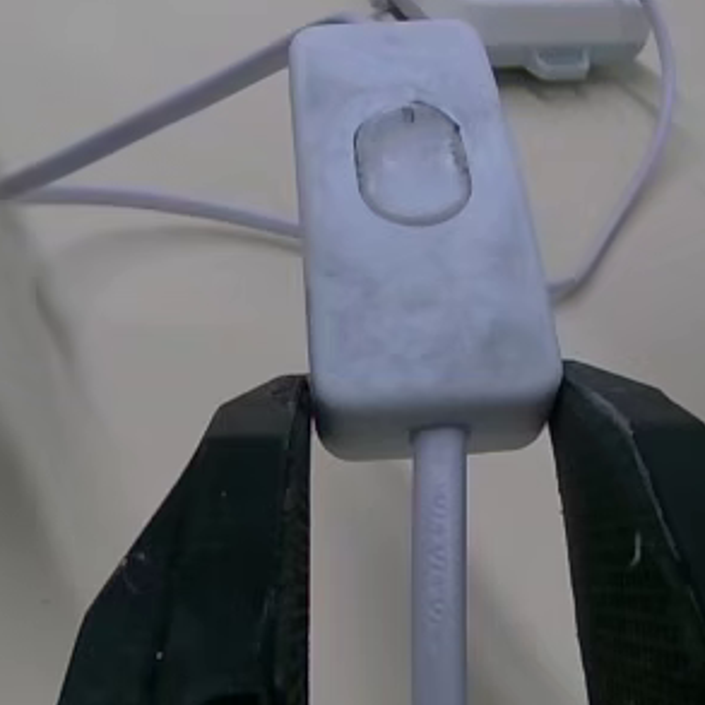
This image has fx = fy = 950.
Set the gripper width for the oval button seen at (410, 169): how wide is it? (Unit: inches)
About 0.5 inches across.
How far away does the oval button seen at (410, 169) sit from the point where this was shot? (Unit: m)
Roughly 0.105 meters.
